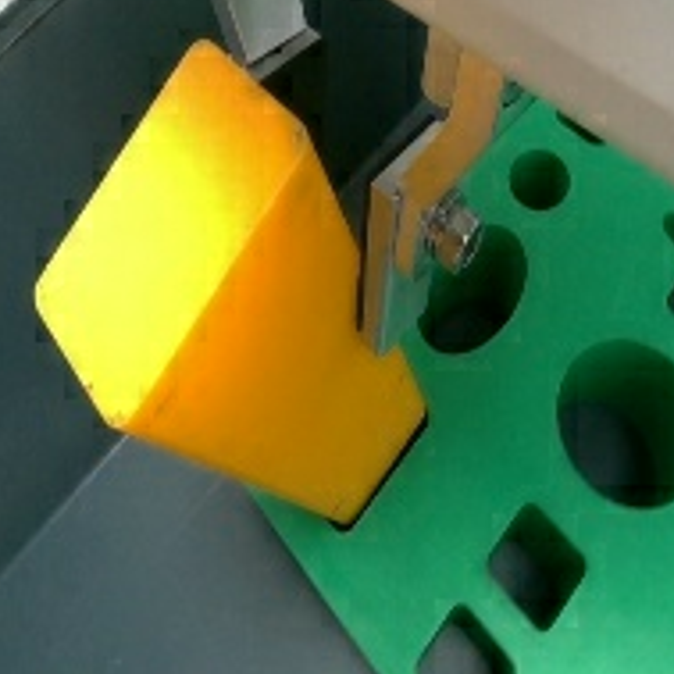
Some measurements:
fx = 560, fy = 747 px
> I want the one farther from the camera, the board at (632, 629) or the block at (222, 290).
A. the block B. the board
B
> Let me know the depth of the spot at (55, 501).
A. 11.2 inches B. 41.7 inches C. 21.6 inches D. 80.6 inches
A
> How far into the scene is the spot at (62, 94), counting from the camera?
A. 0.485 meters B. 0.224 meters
B
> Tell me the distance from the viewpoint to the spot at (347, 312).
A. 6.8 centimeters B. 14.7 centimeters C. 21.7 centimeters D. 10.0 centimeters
B
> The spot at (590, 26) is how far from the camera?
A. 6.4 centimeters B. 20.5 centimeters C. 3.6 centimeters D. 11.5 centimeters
A
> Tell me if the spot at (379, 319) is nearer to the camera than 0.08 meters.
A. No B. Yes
A
